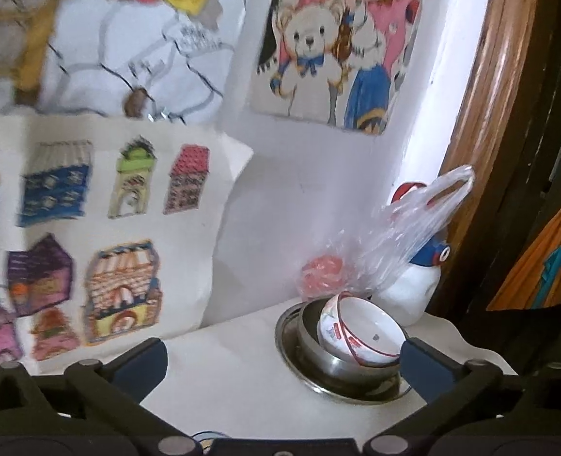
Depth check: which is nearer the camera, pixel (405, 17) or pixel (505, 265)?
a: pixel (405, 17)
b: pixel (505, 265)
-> a
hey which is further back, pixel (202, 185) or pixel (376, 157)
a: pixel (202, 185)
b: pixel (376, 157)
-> b
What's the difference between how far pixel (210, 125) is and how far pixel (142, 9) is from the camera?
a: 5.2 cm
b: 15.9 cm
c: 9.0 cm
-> c
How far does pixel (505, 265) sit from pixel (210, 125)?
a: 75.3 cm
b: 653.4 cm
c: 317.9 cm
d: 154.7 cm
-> a
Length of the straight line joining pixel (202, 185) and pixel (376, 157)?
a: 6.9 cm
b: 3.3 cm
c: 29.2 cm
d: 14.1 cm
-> c
